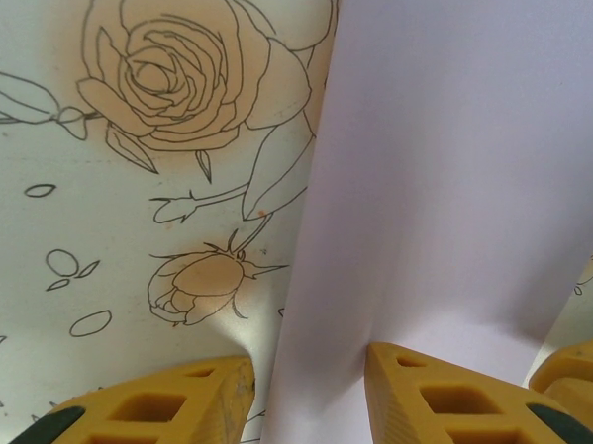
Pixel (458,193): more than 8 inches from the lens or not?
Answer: Nope.
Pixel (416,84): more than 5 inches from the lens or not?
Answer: Nope.
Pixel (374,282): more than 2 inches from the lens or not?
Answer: Yep.
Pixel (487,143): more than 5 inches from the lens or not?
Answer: Nope.
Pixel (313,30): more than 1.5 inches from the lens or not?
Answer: Yep.
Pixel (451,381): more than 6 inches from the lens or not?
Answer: Nope.
